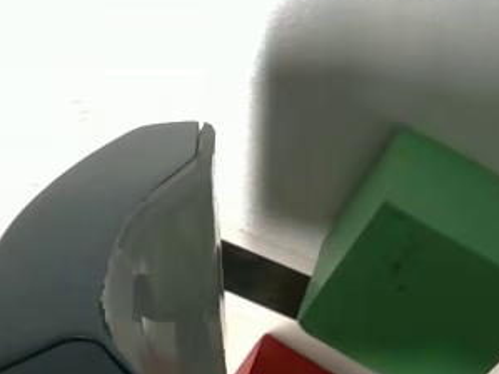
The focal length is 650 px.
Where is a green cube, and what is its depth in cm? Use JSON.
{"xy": [436, 271], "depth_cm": 13.0}
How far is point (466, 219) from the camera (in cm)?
13.4
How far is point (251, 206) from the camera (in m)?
0.186
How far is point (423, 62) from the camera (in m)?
0.151
